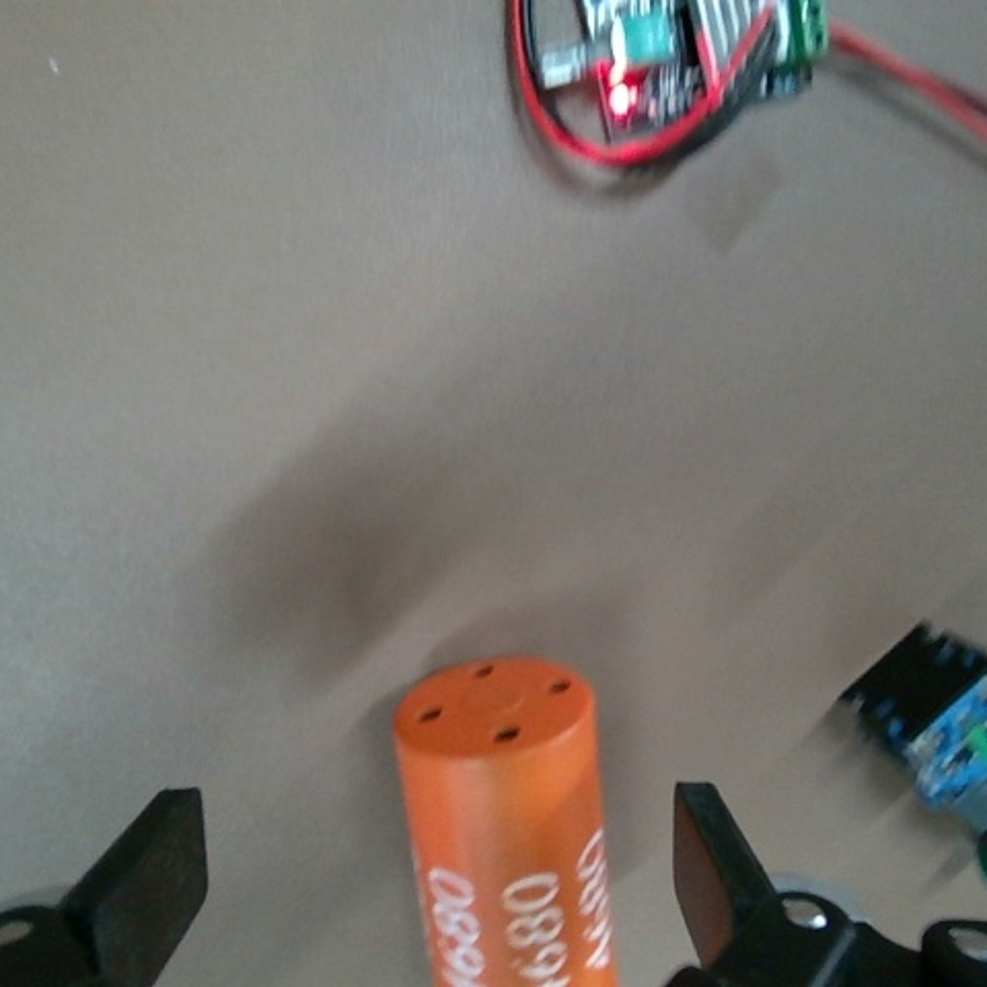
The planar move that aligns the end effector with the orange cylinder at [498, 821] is one centimetre right and zero centimetres down.
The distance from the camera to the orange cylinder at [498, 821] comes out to sixteen centimetres.
